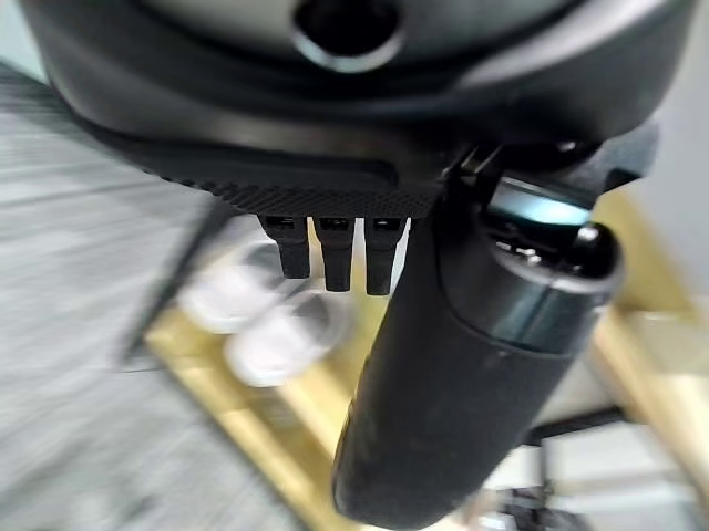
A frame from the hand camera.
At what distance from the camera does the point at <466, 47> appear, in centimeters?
4.2
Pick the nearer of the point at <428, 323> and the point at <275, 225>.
point at <428, 323>
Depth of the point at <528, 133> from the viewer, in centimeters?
5.1
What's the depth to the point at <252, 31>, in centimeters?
4.1
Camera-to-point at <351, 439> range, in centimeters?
9.1
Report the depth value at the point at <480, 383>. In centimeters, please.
6.2
